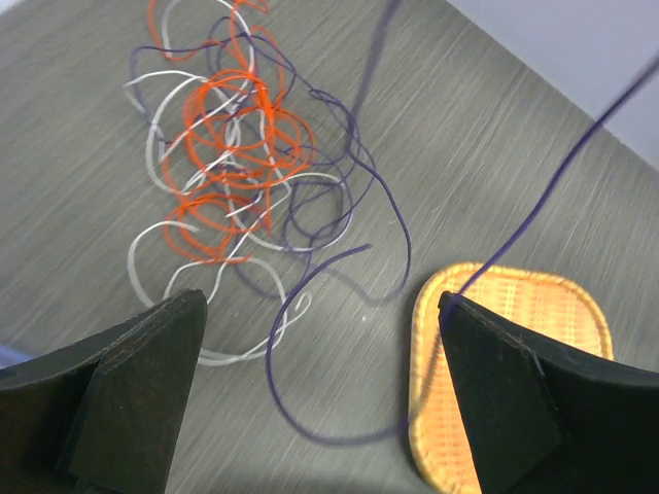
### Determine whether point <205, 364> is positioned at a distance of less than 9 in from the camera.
No

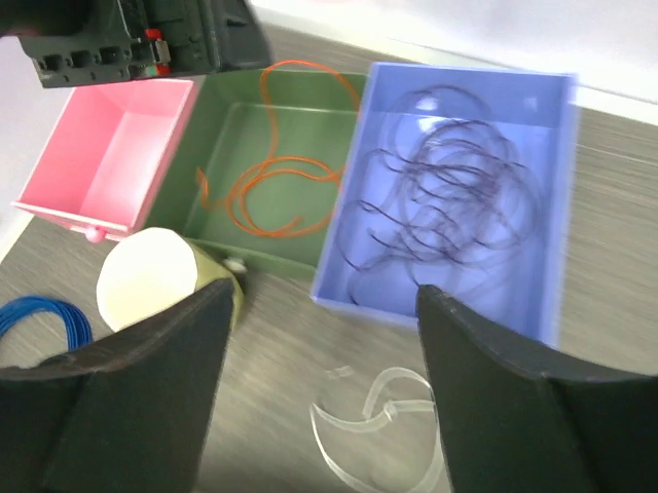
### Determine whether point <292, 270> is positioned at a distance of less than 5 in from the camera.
No

